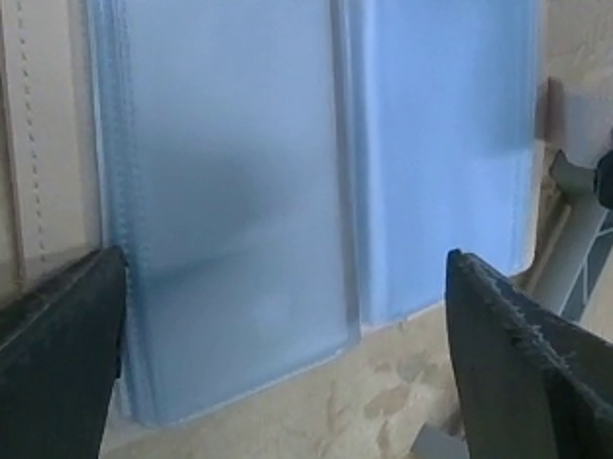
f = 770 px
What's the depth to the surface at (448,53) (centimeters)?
20.1
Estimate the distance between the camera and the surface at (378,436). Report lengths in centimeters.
22.8
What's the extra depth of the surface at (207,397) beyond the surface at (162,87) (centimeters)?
2.3
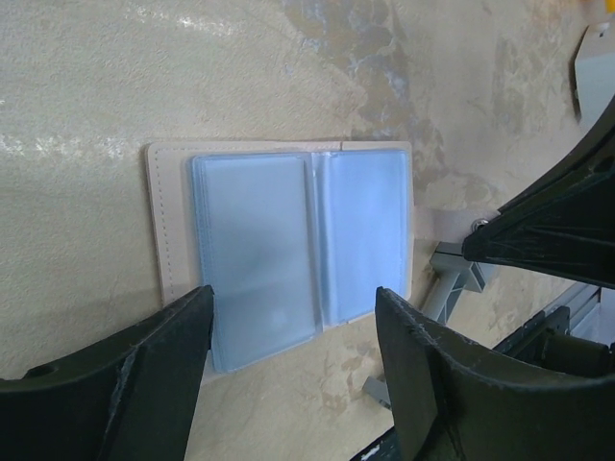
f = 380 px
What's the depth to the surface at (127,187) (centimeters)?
13.9
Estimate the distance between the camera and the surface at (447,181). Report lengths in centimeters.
28.8
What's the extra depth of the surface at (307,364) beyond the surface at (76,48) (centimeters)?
8.4
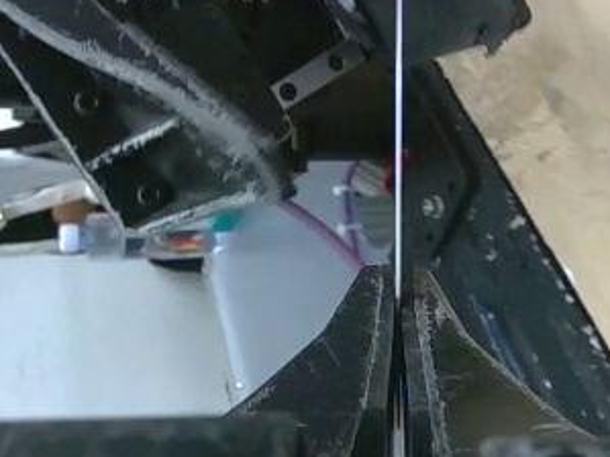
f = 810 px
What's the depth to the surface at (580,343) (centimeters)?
34.7
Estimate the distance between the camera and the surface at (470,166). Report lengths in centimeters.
42.9
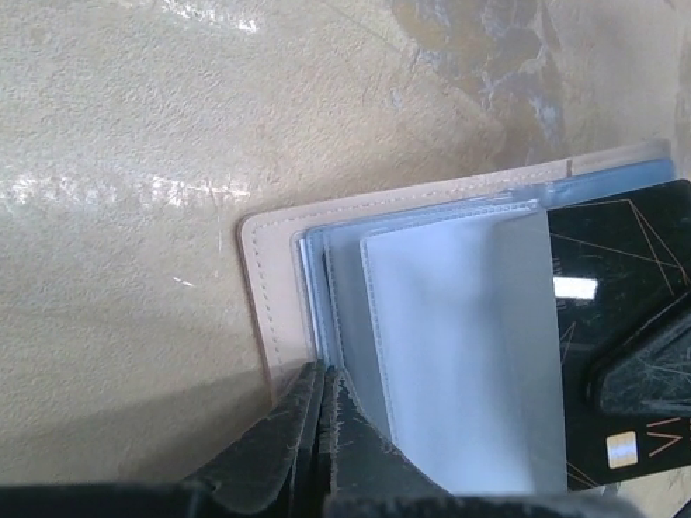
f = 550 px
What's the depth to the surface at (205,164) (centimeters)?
13.2
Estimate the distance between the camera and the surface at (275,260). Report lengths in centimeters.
14.2
